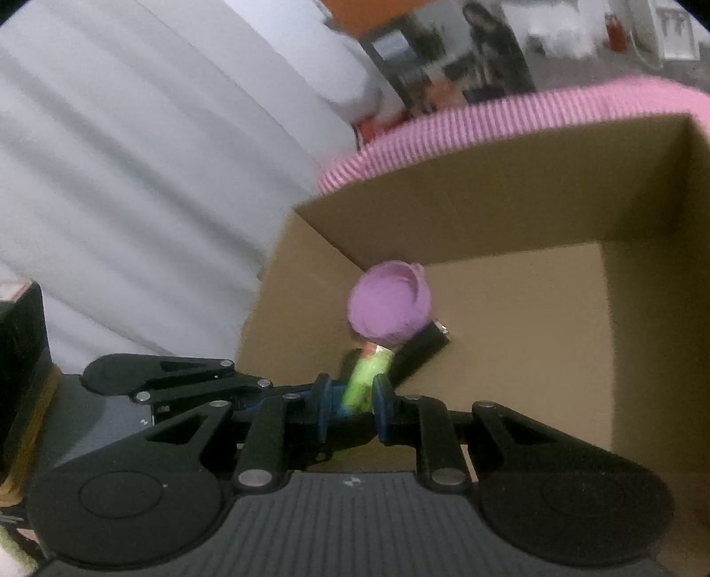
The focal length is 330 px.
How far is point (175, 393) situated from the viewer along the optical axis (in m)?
0.15

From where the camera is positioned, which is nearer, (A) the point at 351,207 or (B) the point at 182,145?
(A) the point at 351,207

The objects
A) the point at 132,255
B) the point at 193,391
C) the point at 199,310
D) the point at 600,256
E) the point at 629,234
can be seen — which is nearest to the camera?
the point at 193,391

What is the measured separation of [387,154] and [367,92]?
1281 mm

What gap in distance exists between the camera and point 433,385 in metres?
0.24

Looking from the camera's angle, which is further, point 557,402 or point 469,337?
point 469,337

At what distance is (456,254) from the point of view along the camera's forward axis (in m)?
0.26

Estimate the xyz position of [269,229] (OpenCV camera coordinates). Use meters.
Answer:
(-0.328, -0.304, 1.283)

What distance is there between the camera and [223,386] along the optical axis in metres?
0.16

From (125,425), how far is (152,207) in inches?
41.38

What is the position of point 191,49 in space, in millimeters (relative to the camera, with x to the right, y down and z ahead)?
(-619, -984, 893)

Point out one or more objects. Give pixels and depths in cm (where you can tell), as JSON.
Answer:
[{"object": "battery-like tube", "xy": [366, 382]}, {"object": "black pen-like stick", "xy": [420, 351], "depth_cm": 24.4}, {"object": "pink checked cloth", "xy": [466, 116], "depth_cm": 31.9}, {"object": "open cardboard box", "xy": [488, 209], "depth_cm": 20.5}, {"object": "purple cap", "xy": [388, 306], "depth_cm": 27.9}, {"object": "white curtain", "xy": [133, 178], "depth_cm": 85.6}]

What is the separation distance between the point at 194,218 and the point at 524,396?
1142 mm

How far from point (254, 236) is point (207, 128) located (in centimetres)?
46.5

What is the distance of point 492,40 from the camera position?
0.65m

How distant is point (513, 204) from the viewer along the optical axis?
0.635ft

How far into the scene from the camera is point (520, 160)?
0.16 m

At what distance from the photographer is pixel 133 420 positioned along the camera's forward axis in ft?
0.40
